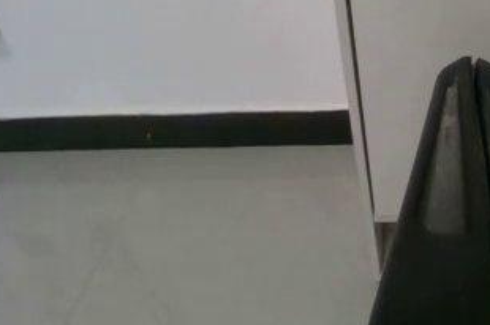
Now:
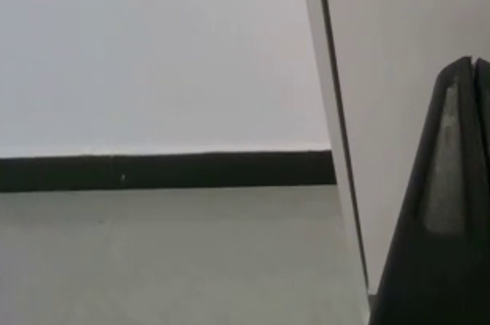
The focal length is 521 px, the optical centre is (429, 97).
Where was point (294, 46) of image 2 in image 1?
[308, 10]
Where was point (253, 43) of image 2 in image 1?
[271, 7]
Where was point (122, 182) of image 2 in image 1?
[148, 140]
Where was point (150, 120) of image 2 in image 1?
[176, 81]
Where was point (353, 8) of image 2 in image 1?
out of view
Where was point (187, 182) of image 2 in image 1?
[208, 140]
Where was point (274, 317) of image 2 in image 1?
[290, 254]
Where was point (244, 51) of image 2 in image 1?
[262, 14]
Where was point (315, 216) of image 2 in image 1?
[325, 170]
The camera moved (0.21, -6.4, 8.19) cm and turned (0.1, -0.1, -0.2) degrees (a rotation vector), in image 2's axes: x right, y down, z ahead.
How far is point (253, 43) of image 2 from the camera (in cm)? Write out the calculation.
Same point in image 1: (271, 7)
Lens distortion: small
Corrected for the turn = (271, 7) rotated by (-0.1, 0.1, 0.2) degrees = (272, 7)
Parallax in y = 7 − 43 = -36 px
Pixels from centre = 7 − 97 = -90 px
Depth = (focal length × move down − pixels from centre × move ahead) / parallax = (521 × (-6.4) − (-90) × 8.19) / (-36) = (-3334.4 − (-737.1)) / (-36) = -2597.3 / (-36) = 72.1 cm
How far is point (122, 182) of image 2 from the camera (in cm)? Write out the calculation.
Same point in image 1: (148, 140)
Lens distortion: small
Corrected for the turn = (148, 140) rotated by (-0.1, 0.1, 0.2) degrees = (149, 140)
Parallax in y = 140 − 182 = -42 px
Pixels from centre = 140 − 97 = 43 px
Depth = (focal length × move down − pixels from centre × move ahead) / parallax = (521 × (-6.4) − 43 × 8.19) / (-42) = (-3334.4 − 352.17) / (-42) = -3686.57 / (-42) = 87.8 cm
